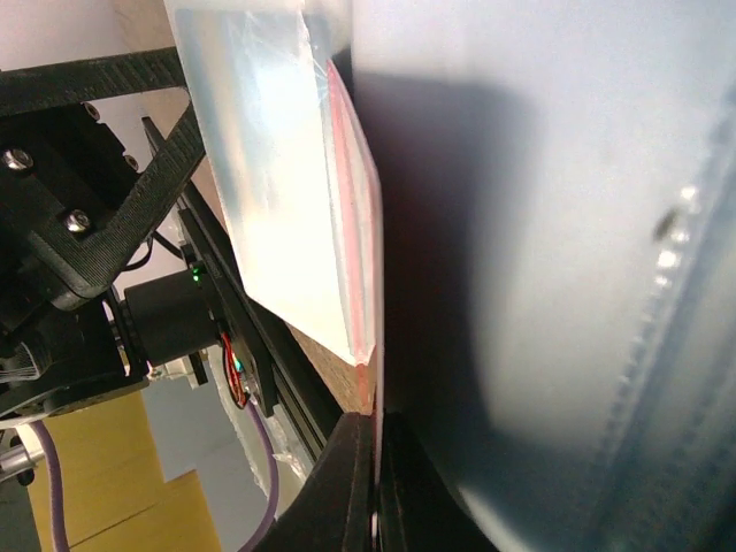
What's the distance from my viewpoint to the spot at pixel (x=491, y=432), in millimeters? About 81 mm from the camera.
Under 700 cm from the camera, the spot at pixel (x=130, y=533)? yes
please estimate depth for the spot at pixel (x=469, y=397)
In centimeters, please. It's 8.3 cm away.
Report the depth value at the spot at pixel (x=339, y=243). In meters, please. 0.096 m.
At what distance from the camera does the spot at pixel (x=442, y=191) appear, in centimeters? Its depth is about 6.8 cm.
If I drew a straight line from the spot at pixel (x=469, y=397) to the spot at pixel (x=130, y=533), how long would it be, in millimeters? ~3753 mm
